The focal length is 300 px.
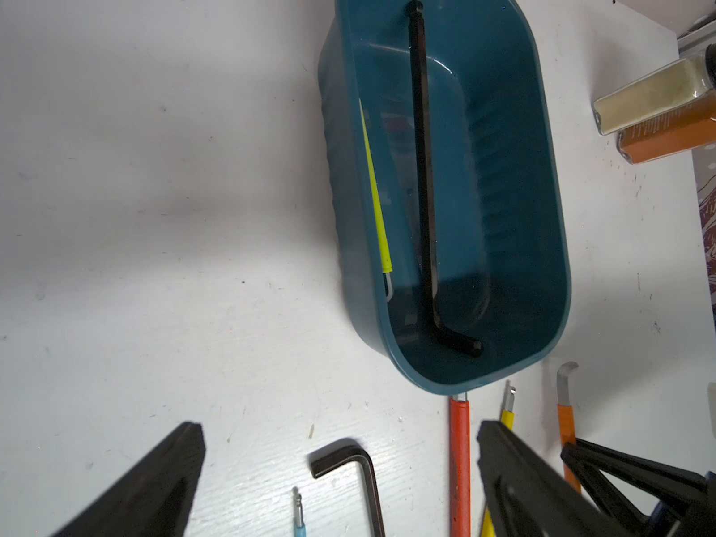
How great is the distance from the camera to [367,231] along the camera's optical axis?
15.8 centimetres

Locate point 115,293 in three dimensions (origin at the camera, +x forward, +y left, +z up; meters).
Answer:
(0.153, 0.130, -0.012)

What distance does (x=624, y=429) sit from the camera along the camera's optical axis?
0.373 metres

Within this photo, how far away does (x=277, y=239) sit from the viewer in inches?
7.70

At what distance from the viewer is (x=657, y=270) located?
43.9cm

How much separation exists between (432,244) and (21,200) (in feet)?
0.786

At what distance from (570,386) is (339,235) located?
0.297 metres

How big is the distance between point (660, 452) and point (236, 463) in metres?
0.522

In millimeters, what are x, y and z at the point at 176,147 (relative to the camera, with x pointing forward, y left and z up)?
(171, 108, 67)

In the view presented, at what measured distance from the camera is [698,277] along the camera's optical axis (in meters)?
0.499

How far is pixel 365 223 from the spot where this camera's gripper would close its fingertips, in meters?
0.095

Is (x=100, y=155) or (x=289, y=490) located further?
(x=289, y=490)

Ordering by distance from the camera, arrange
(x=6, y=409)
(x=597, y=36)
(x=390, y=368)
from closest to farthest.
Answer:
(x=6, y=409)
(x=390, y=368)
(x=597, y=36)

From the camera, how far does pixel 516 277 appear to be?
0.254 metres

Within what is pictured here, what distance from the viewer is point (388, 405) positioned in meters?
0.227

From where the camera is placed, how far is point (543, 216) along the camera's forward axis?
23.4cm

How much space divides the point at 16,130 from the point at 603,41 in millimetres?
610

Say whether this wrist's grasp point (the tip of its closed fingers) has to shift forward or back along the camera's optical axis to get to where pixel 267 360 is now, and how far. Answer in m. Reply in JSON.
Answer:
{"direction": "forward", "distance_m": 0.092}

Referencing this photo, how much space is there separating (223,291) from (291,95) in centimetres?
13.4

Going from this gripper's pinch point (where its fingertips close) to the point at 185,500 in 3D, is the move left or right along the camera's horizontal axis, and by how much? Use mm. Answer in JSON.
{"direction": "left", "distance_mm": 43}

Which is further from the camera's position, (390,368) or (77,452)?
(390,368)

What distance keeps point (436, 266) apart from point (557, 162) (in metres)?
0.228

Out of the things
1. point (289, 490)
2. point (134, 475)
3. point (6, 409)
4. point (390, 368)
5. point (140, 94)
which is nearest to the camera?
point (134, 475)

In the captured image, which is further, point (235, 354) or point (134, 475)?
point (235, 354)

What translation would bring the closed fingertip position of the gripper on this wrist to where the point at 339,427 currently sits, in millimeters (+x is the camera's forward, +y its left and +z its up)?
(112, 8, -53)

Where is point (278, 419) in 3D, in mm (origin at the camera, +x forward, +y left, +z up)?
(189, 51, -89)

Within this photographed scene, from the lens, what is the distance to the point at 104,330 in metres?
0.150
